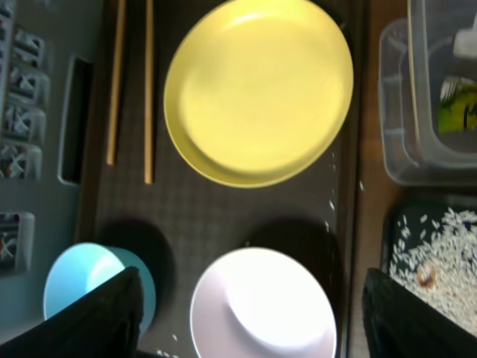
Input: Could you say whether the dish rack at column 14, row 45 or the black tray at column 184, row 219 is closer to the end effector tips? Tell me briefly.
Output: Should be the black tray.
Input: How far would the fingers have to move in a straight line to touch the chopstick at column 119, row 35? Tell me briefly.
Output: The chopstick at column 119, row 35 is 37.5 cm away.
Input: how far ahead of the gripper tips is the white bowl at column 261, row 313 along its axis
Tell me briefly.
Output: 14.4 cm or so.
Input: left or right to line up w/ the white bowl at column 261, row 313? Tell me briefly.
Output: Right.
